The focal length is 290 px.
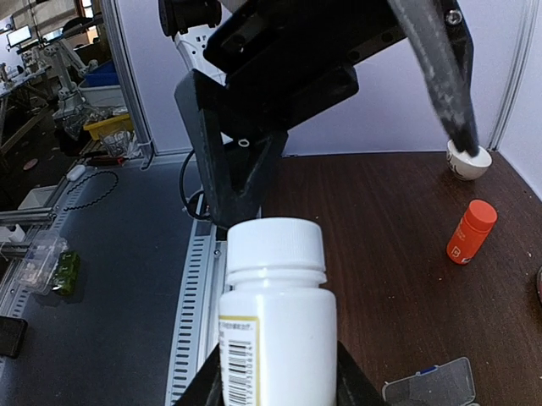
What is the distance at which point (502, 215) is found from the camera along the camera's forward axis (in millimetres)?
492

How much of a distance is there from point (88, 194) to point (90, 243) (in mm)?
173

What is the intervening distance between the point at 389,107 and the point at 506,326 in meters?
0.542

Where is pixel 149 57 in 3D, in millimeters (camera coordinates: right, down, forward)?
(-280, -322, 543)

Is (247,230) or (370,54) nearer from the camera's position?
(247,230)

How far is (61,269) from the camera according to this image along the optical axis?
41.9 cm

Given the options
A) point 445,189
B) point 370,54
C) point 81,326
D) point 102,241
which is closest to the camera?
point 370,54

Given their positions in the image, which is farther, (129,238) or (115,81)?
(115,81)

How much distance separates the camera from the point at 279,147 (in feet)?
0.491

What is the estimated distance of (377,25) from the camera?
10.9cm

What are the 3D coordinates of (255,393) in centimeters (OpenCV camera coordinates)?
(-0.5, 4.4, 5.5)

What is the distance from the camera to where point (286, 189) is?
58.6cm

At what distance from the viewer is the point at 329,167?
2.090 feet

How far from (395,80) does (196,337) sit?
664mm

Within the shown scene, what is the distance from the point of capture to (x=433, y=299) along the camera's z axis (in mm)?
379

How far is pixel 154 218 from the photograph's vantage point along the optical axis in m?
0.538

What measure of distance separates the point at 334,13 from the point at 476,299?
464 millimetres
